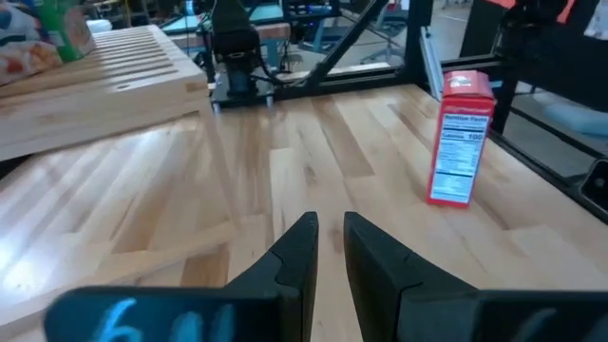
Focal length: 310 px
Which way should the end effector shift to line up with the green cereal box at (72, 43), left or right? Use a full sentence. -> Relative to the end effector, the green cereal box at (72, 43) falls on the left.
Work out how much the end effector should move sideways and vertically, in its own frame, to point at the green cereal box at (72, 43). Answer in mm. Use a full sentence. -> It's 247 mm to the left and 75 mm up in the gripper's frame.
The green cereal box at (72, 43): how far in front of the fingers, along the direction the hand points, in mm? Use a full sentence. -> Measured along the approach axis, the fingertips are short of the green cereal box at (72, 43) by 237 mm.
